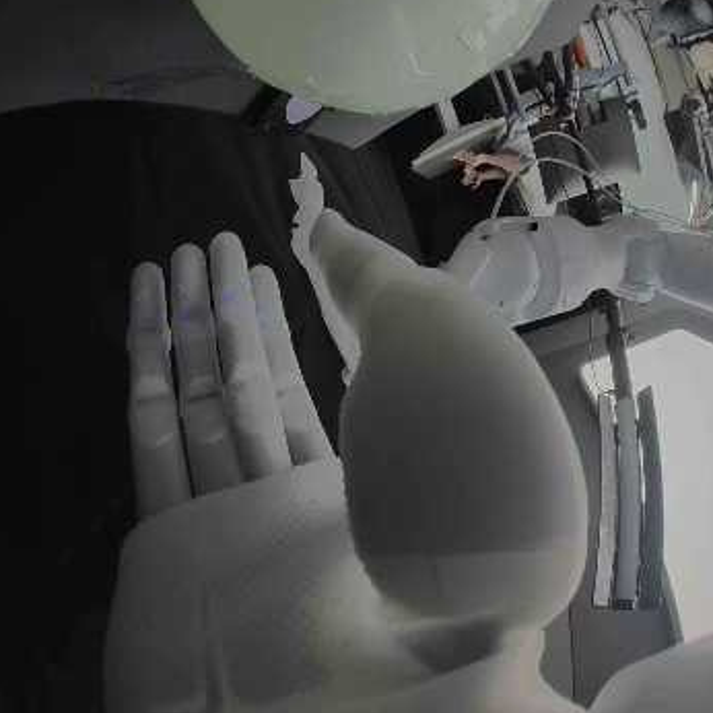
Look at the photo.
Question: Is it more than 0.33 m from the camera to point <258, 184>? Yes or no?
Answer: yes

Question: Could you work out the distance between point <283, 165> and point <427, 242>?
Answer: The segment joining point <283, 165> and point <427, 242> has a length of 2.03 m.

Question: Is point <297, 281> or point <275, 118> the nearer one?
Answer: Between point <275, 118> and point <297, 281>, the nearer to the camera turns out to be point <275, 118>.

Question: How far do you reckon point <283, 198> is from point <275, 118>?
Answer: Point <283, 198> and point <275, 118> are 0.52 m apart.

Question: Okay, point <283, 198> versus point <427, 242>: which one's closer to the camera?
Answer: Between point <283, 198> and point <427, 242>, the one more in the foreground is point <283, 198>.

Question: Looking at this photo, what's the depth of point <283, 165>?
Answer: Point <283, 165> sits 0.81 m from the camera.

Question: Could you estimate how far point <215, 227> is from the camera?
Answer: The depth of point <215, 227> is 0.55 m.

